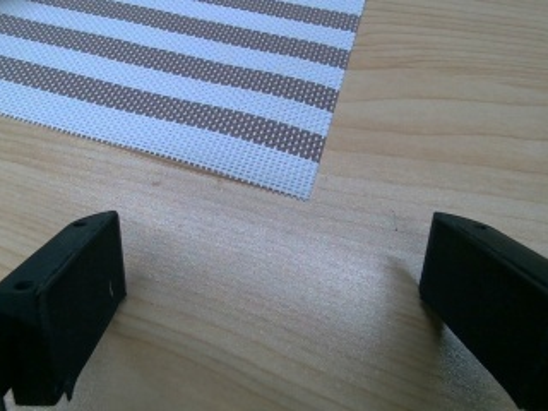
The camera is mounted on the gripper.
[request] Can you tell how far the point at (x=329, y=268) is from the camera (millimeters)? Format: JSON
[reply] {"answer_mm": 106}
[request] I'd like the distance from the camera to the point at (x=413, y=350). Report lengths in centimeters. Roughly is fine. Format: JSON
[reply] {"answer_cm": 10}
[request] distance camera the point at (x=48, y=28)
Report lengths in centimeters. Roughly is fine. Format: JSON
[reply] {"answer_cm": 15}
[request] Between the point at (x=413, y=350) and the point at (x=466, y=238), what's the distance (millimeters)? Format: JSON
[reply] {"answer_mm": 36}
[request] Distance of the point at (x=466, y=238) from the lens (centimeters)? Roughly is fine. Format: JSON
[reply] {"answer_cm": 8}
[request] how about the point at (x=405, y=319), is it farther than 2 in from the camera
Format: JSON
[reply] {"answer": true}
